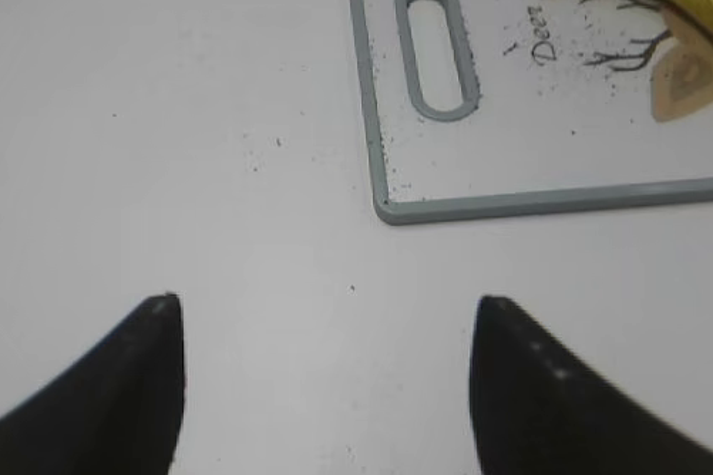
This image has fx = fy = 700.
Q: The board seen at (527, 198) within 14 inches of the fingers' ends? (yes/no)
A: yes
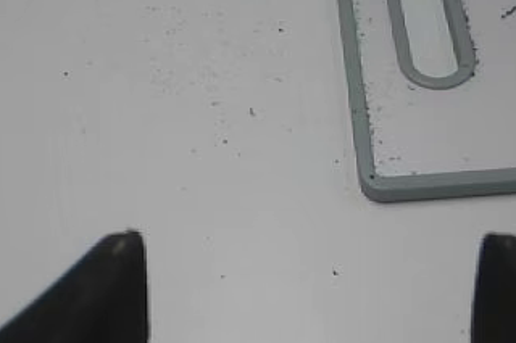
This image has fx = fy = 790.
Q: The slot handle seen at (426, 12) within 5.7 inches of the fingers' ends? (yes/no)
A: no
